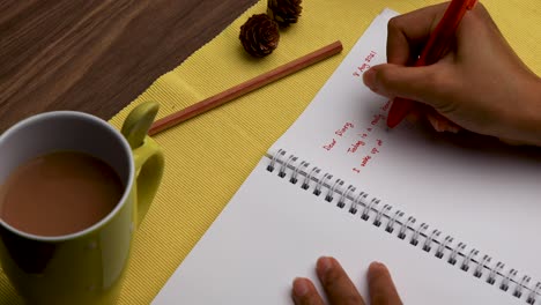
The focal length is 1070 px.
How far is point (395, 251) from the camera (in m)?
0.735
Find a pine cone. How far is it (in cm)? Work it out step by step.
Pixel: (259, 35)
Edges: (258, 56), (261, 14)
Apparent size = sqrt((261 - 258)^2 + (56 - 14)^2) = 42 px
Physical size: about 3.2 cm
Distance = focal length * physical size / apparent size = 1070 * 3.2 / 42 = 81.5 cm
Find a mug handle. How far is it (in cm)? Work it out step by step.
Pixel: (143, 155)
Edges: (140, 222), (141, 104)
Apparent size = sqrt((141 - 140)^2 + (222 - 104)^2) = 118 px
Physical size: about 7.2 cm
Distance = focal length * physical size / apparent size = 1070 * 7.2 / 118 = 65.3 cm
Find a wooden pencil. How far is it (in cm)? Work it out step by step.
Pixel: (245, 87)
Edges: (148, 133), (340, 45)
Apparent size = sqrt((340 - 148)^2 + (133 - 45)^2) = 211 px
Physical size: about 15.8 cm
Distance = focal length * physical size / apparent size = 1070 * 15.8 / 211 = 80.1 cm
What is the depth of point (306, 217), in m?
0.743
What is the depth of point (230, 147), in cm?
77.7
